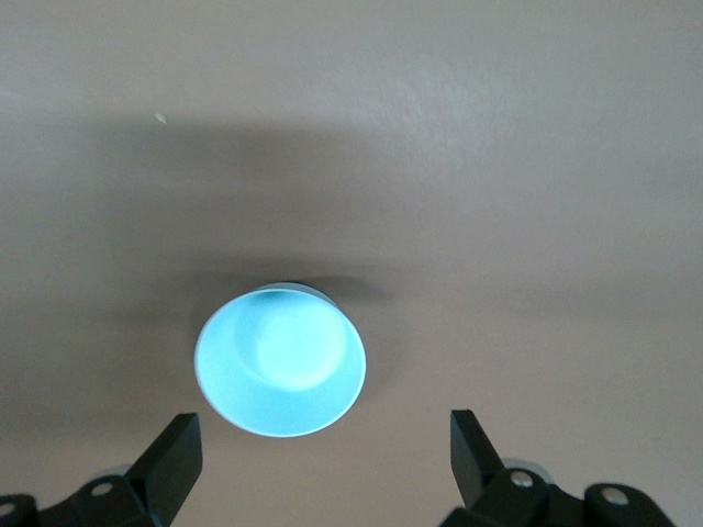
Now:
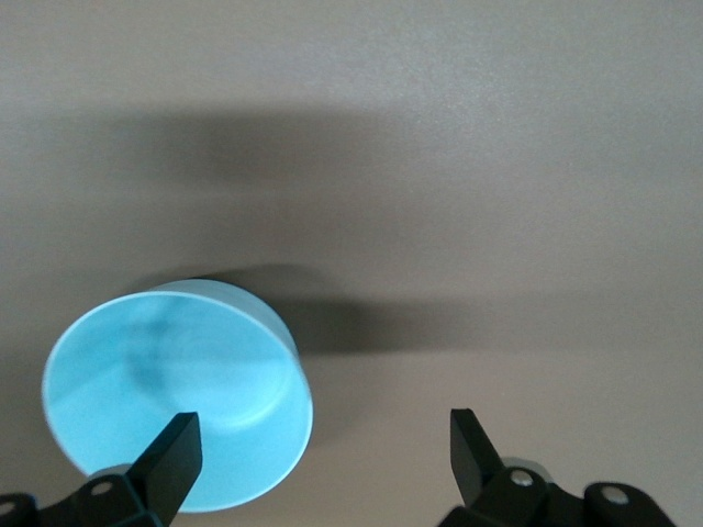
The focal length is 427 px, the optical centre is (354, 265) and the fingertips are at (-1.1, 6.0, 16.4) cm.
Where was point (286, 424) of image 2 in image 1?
[341, 382]
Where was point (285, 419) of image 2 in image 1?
[340, 379]
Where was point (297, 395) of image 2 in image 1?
[352, 361]
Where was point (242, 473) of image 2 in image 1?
[308, 415]
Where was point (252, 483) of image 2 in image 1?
[315, 421]
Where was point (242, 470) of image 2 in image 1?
[307, 413]
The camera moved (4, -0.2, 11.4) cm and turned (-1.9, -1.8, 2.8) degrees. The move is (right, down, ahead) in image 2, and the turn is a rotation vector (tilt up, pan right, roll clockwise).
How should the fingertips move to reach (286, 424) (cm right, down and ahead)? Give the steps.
In image 1: (341, 382)
Lens distortion: small
With the camera's turn undone = (341, 382) rotated by (1.9, 1.8, -2.8) degrees = (360, 367)
Disparity in x = 360 − 286 = 74 px
Pixels from centre = 360 − 354 = 6 px
Depth = (focal length × move right − pixels from centre × move ahead) / disparity = (427 × 4 − 6 × 11.4) / 74 = (1708 − 68.4) / 74 = 1639.6 / 74 = 22.2 cm
Right of the camera = (x − centre x) × depth / focal length = (286 − 354) × 22.2 / 427 = -3.5 cm
Down from the camera = (y − centre y) × depth / focal length = (424 − 265) × 22.2 / 427 = 8.3 cm
Offset = (right, down, depth) − fingertips = (-3.5, 8.3, 22.2) − (-1.1, 6.0, 16.4) = (-2.4, 2.3, 5.8) cm
Would closing now pinch that exact spot? no
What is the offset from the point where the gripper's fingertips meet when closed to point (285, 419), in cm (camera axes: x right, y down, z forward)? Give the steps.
In image 1: (340, 379)
Lens distortion: small
With the camera's turn undone = (340, 379) rotated by (1.9, 1.8, -2.8) degrees = (359, 364)
Disparity in x = 359 − 285 = 74 px
Pixels from centre = 359 − 354 = 5 px
Depth = (focal length × move right − pixels from centre × move ahead) / disparity = (427 × 4 − 5 × 11.4) / 74 = (1708 − 57) / 74 = 1651 / 74 = 22.3 cm
Right of the camera = (x − centre x) × depth / focal length = (285 − 354) × 22.3 / 427 = -3.6 cm
Down from the camera = (y − centre y) × depth / focal length = (419 − 265) × 22.3 / 427 = 8.0 cm
Offset = (right, down, depth) − fingertips = (-3.6, 8.0, 22.3) − (-1.1, 6.0, 16.4) = (-2.5, 2.0, 5.9) cm
Would closing now pinch that exact spot? no
